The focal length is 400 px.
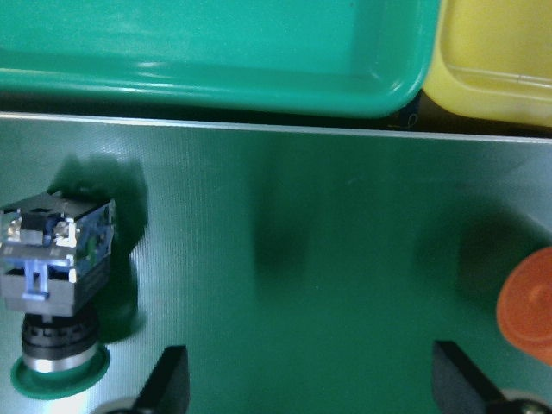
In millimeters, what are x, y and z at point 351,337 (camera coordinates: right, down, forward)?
(34, 61, 187)

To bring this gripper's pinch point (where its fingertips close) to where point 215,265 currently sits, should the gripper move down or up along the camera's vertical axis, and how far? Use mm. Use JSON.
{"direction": "up", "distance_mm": 32}

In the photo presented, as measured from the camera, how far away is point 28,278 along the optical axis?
15.3 cm

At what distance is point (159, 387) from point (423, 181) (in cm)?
12.6

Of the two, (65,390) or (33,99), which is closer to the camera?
(65,390)

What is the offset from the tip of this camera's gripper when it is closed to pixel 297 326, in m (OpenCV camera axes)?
(-0.002, -0.002, 0.026)

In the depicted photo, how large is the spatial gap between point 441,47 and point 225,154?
125 mm

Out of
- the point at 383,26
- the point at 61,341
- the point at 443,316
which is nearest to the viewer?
the point at 61,341

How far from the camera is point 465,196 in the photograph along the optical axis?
0.170 meters

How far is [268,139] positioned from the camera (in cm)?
16.4

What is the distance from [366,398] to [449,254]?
81 millimetres

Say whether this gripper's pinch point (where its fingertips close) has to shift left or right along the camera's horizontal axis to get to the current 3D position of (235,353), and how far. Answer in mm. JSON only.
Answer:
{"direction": "left", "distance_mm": 32}

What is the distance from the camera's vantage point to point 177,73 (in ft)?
0.678

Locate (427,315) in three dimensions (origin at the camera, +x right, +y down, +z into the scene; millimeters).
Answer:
(69, 50, 184)

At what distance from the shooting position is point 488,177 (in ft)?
0.550

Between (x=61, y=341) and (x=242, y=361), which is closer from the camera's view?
(x=61, y=341)

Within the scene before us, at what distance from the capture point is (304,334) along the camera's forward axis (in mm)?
187

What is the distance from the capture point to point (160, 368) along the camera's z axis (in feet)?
0.415

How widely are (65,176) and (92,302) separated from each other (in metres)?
0.055

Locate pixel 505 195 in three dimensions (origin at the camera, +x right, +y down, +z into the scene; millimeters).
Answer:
(97, -5, 170)

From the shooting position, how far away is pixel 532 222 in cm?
17.3

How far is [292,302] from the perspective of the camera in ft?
0.600

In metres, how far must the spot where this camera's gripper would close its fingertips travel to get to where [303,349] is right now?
0.030

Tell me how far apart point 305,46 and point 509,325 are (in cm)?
17.0

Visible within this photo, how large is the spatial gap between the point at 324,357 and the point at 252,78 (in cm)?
14.3

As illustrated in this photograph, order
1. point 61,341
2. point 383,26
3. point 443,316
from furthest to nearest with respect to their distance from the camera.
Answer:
1. point 383,26
2. point 443,316
3. point 61,341
